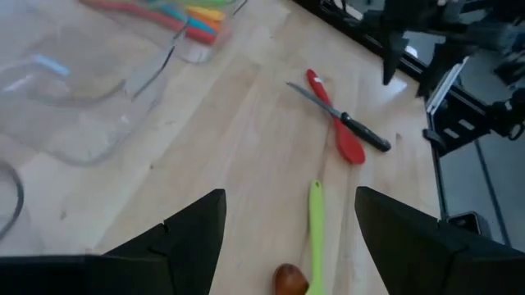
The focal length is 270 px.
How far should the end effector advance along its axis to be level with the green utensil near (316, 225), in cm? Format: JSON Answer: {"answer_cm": 16.5}
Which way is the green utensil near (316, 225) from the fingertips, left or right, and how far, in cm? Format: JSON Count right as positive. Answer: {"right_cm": 5.0}
